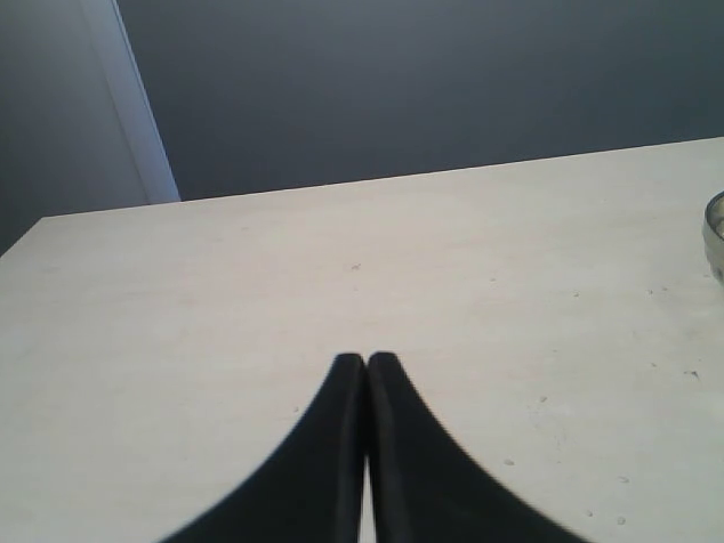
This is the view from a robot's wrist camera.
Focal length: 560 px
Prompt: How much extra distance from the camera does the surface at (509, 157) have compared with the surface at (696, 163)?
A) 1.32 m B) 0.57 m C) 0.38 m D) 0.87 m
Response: C)

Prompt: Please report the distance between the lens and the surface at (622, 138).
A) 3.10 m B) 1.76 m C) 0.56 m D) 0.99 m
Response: D)

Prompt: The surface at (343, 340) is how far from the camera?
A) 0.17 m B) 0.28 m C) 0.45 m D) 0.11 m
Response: C)

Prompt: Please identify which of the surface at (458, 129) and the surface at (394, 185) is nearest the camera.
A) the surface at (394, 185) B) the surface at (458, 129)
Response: A)

